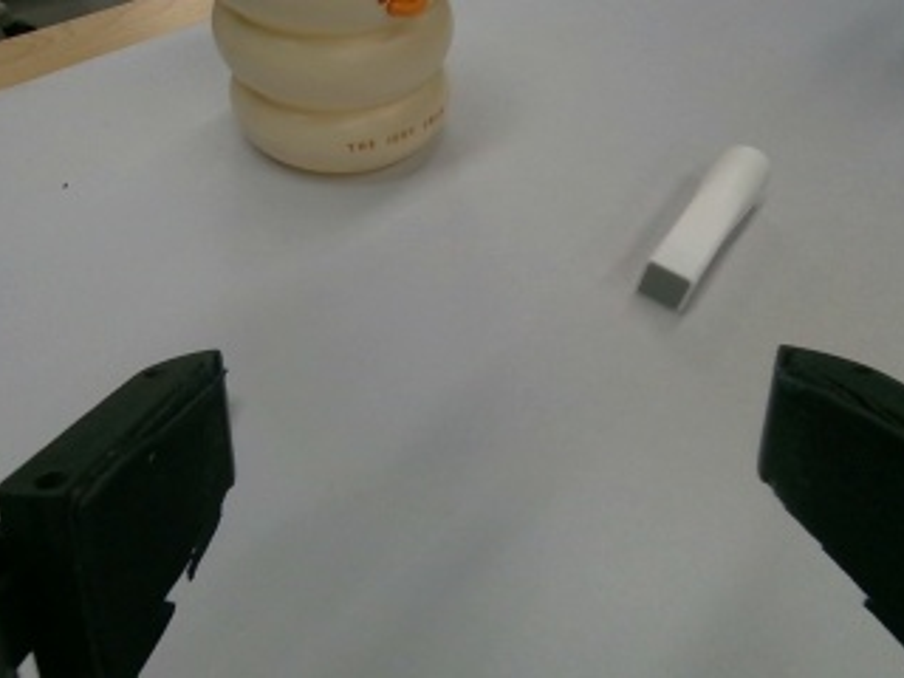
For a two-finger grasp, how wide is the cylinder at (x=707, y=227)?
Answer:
~2cm
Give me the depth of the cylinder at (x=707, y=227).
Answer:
~24cm
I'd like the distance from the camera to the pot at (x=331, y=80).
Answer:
~24cm
